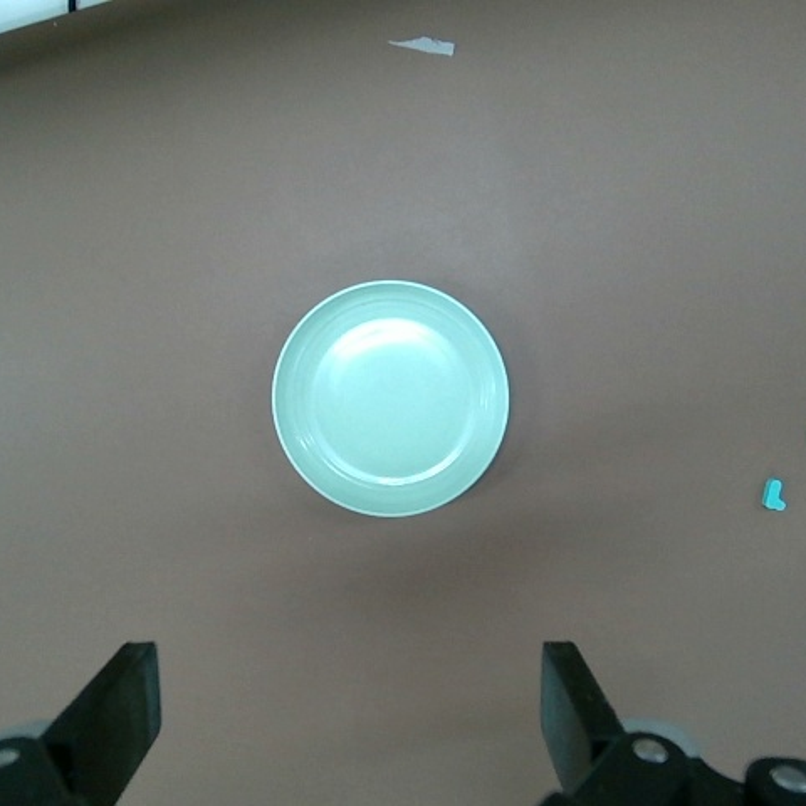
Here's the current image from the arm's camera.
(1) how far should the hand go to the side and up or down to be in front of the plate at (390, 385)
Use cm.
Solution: Right by 0.7 cm and up by 4.9 cm.
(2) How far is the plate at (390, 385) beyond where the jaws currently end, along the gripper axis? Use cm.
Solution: 40.2 cm.
